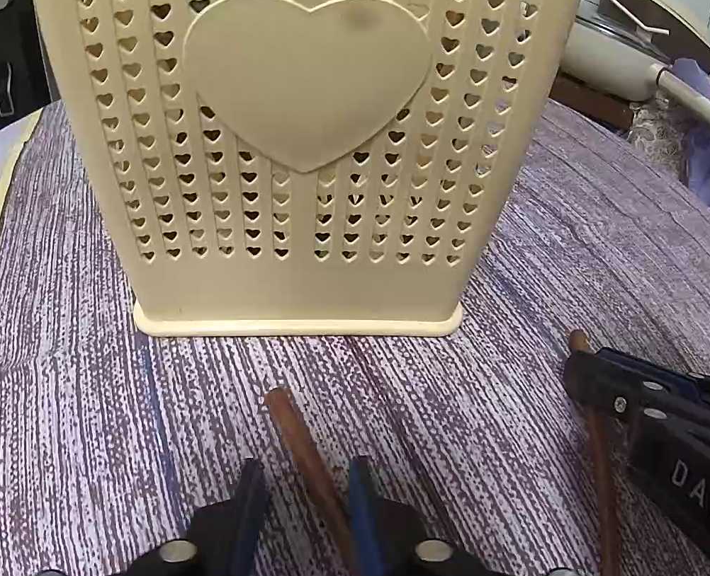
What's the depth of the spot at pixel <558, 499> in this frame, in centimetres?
12.3 cm.
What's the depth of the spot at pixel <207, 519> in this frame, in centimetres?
7.9 cm.
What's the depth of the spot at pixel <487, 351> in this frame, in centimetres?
16.6 cm.
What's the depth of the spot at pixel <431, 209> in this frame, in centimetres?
12.9 cm.
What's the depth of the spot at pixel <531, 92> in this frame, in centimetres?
10.0 cm.
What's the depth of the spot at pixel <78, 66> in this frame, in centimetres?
8.0 cm.
